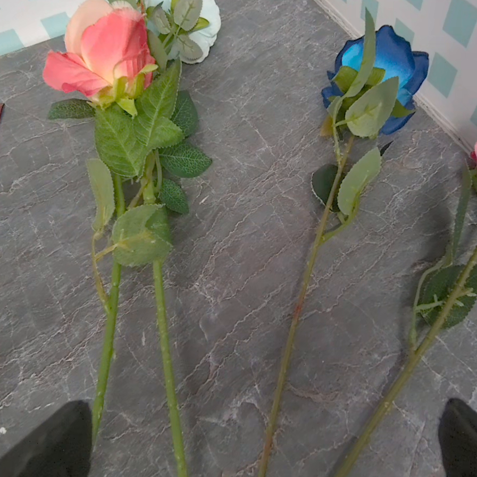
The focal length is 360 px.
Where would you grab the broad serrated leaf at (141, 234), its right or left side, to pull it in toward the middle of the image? right
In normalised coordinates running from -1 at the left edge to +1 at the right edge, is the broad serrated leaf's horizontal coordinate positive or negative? negative
